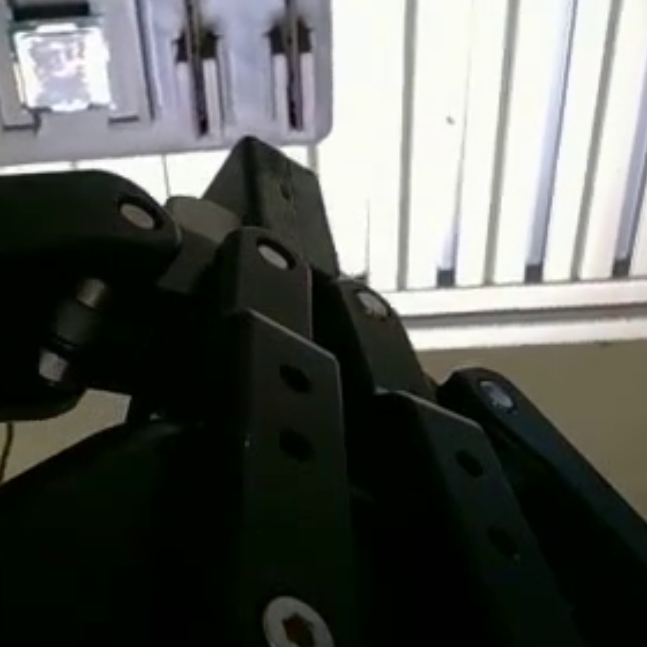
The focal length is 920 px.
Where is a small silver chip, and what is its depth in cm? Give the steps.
Pixel: (63, 58)
Opposite edges: (16, 69), (110, 63)
Span in pixels = √((110 − 16)² + (69 − 63)²) = 94 px
True span ≈ 3.6 cm
Distance from the camera = focal length × true span / span in pixels = 920 × 3.6 / 94 = 35.2 cm
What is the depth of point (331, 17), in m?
0.35
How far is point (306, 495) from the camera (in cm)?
7.7
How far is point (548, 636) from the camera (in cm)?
7.3
